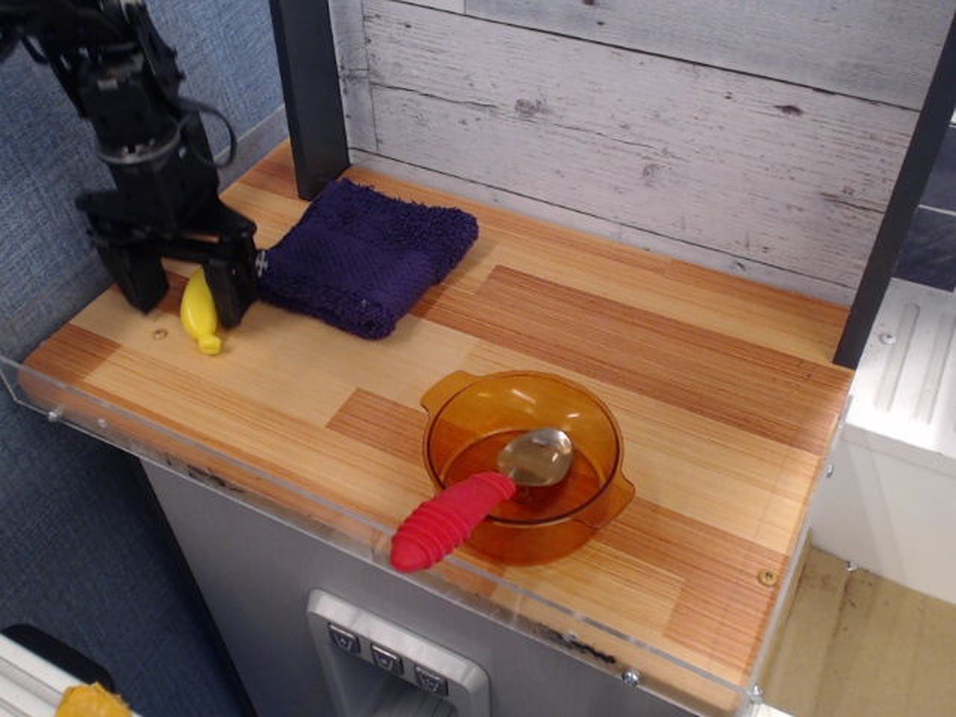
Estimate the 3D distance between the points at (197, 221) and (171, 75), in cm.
7.1
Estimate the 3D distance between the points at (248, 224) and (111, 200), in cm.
8.0
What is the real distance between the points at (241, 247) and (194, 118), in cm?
6.7
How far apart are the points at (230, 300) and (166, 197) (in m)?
0.063
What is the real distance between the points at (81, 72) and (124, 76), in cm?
2.2
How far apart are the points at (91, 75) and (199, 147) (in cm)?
6.6
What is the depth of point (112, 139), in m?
0.420
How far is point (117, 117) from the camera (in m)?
0.412
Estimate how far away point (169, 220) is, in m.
0.450
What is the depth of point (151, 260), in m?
0.507
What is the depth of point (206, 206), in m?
0.466
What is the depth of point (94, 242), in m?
0.475
